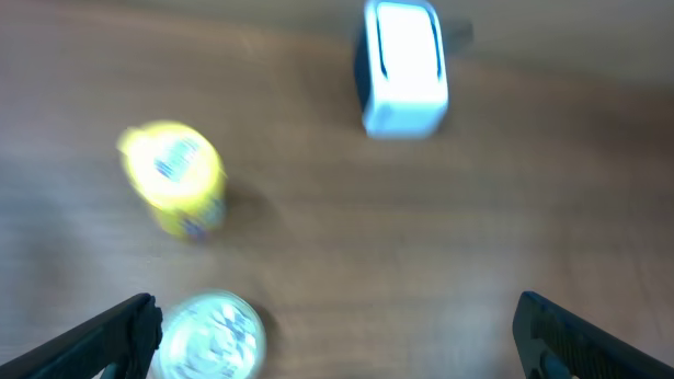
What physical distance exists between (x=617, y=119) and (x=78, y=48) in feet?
2.368

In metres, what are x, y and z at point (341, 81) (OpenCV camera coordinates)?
(0.005, -0.131, 0.430)

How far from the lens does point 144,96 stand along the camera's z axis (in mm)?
355

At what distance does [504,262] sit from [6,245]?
0.449 m

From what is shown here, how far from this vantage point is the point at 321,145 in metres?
0.383

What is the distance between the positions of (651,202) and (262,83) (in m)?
0.539

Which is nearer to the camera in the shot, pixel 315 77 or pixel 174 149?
pixel 174 149

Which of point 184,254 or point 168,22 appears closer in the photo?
point 184,254

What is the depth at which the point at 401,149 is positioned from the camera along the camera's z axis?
0.408m

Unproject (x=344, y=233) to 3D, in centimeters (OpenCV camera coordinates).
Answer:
(0.7, 4.3, 34.6)

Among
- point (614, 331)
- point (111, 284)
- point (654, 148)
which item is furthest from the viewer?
point (654, 148)

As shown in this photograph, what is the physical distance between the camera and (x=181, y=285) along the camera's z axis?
291mm

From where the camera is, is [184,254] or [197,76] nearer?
[184,254]

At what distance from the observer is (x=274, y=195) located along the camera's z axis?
1.133 feet

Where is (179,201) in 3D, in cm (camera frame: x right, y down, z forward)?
(-10.4, 0.8, 23.3)

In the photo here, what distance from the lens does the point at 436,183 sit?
1.314 ft

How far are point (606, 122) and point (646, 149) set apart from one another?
7.0 cm

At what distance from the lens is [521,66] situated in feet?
1.754

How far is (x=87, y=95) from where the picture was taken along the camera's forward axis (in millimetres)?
340

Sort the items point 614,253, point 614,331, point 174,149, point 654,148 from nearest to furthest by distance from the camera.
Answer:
point 174,149 < point 614,331 < point 614,253 < point 654,148

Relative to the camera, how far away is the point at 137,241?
0.973 ft

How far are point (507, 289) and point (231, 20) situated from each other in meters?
0.441

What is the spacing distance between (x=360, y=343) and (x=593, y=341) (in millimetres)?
263
